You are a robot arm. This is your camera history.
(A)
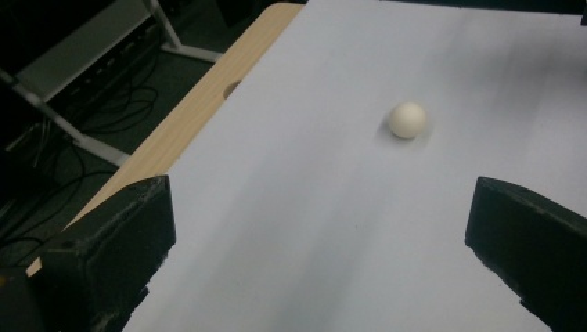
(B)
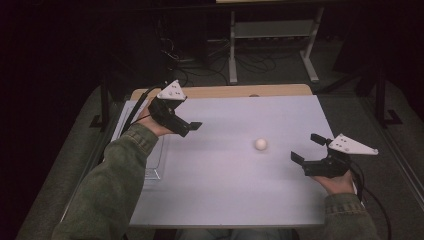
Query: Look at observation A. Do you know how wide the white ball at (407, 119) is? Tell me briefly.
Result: Probably around 0.039 m.
